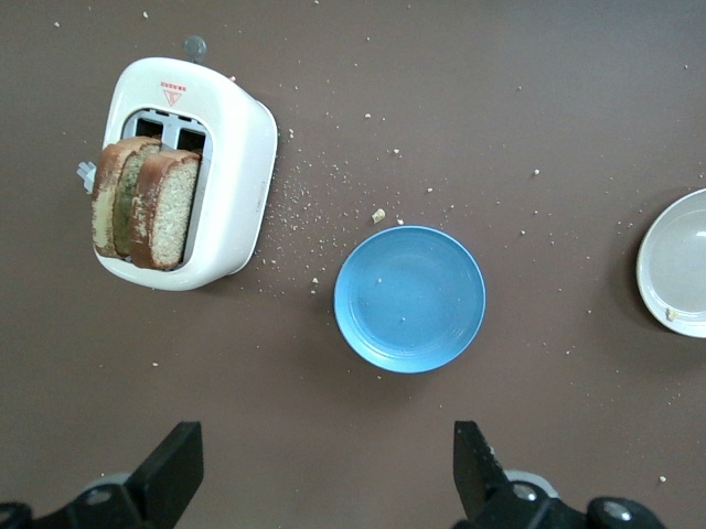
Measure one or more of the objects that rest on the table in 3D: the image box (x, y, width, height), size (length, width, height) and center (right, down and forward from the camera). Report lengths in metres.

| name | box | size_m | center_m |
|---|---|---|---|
| blue plate | [334, 226, 151, 147] | [0.193, 0.190, 0.021] | [0.074, 0.047, 0.570] |

